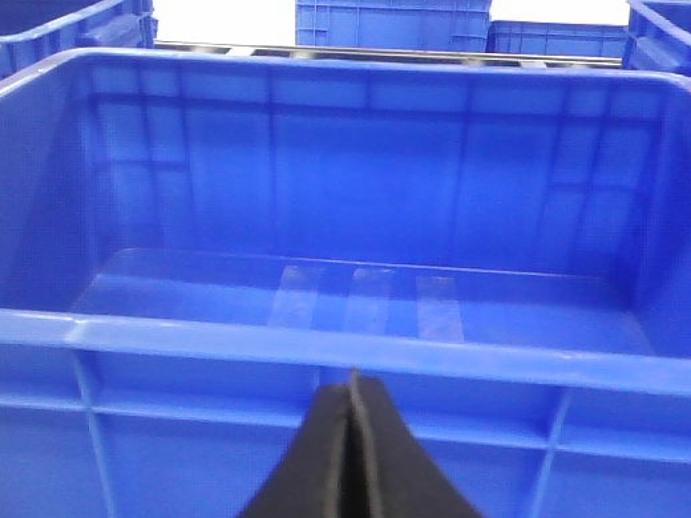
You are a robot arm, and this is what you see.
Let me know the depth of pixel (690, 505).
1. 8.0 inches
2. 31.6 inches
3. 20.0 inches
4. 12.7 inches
1. 8.0 inches
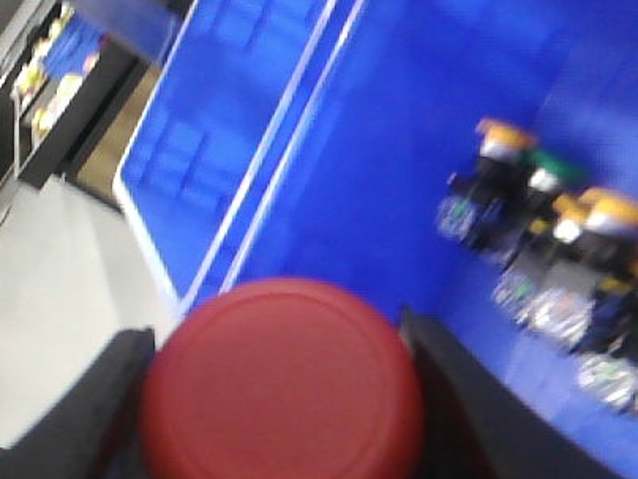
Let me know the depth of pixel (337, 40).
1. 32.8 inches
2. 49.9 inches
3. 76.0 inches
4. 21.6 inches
4. 21.6 inches
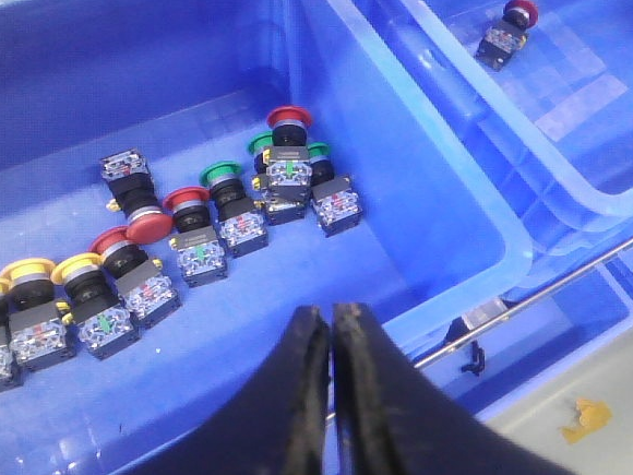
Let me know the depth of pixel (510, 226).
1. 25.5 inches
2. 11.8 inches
2. 11.8 inches
